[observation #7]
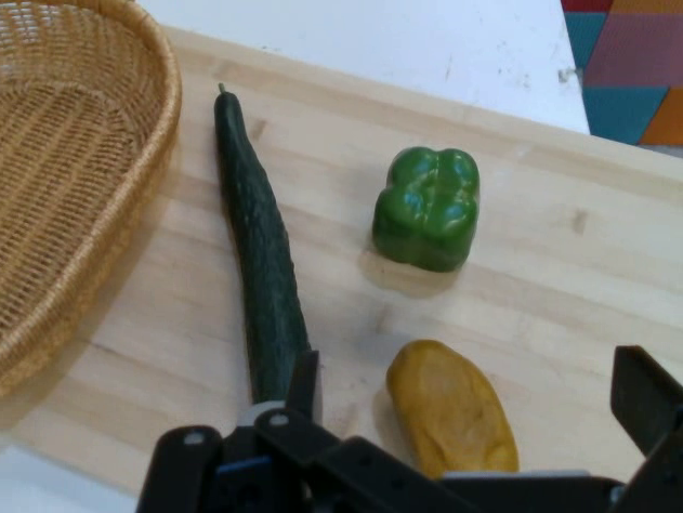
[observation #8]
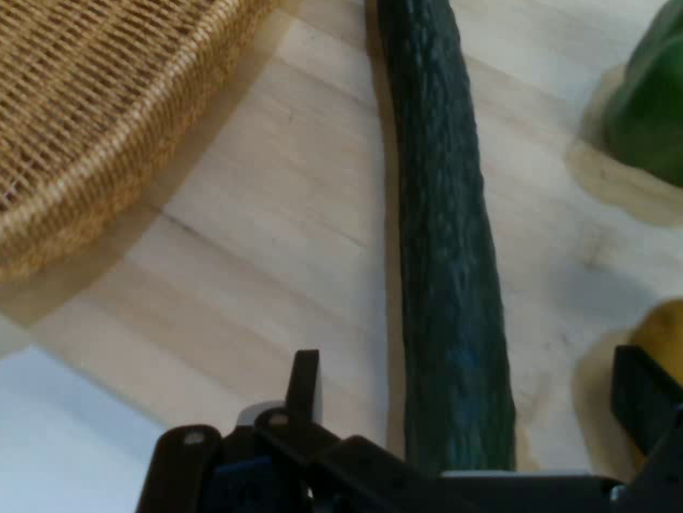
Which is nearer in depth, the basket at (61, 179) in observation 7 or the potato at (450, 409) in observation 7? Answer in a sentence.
That's the potato.
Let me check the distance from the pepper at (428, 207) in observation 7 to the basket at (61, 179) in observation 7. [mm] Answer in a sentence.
They're about 274 millimeters apart.
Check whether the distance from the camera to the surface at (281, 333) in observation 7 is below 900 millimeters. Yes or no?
yes
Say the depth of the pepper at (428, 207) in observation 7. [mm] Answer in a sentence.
It's roughly 379 millimeters from the lens.
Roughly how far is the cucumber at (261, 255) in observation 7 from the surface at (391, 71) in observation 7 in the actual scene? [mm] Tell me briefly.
Roughly 231 millimeters in a straight line.
